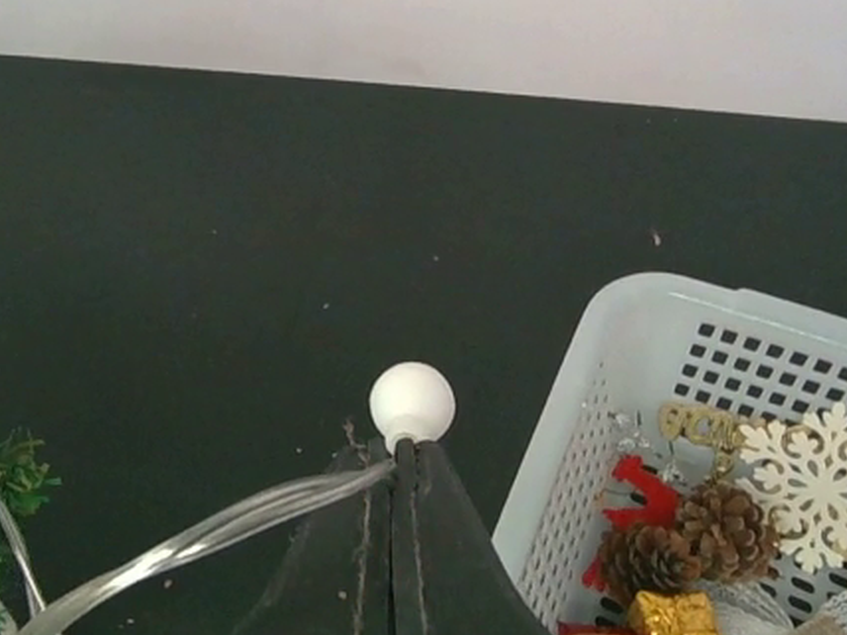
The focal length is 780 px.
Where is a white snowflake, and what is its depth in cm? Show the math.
Position in the image: (838, 489)
Edge pixels: (825, 411), (840, 563)
Size in the image = √((840 − 825)² + (563 − 411)²) = 153 px
True size ≈ 7.4 cm
Depth = focal length × true size / size in the image = 780 × 7.4 / 153 = 37.7 cm
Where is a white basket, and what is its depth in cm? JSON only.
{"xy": [661, 337], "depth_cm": 37.8}
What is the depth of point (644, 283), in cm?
37.2
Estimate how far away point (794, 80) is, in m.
0.572
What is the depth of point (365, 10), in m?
0.607
